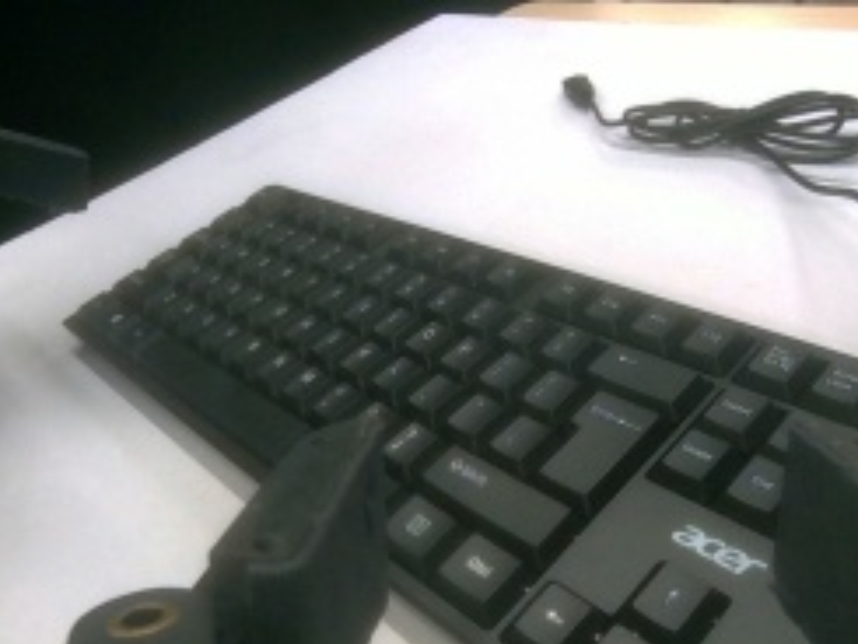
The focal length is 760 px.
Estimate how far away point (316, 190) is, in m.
0.43
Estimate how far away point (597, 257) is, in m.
0.32
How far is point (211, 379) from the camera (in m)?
0.28
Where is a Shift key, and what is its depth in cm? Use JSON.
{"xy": [523, 516], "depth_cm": 19.6}
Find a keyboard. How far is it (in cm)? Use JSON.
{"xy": [590, 407], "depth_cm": 21.8}
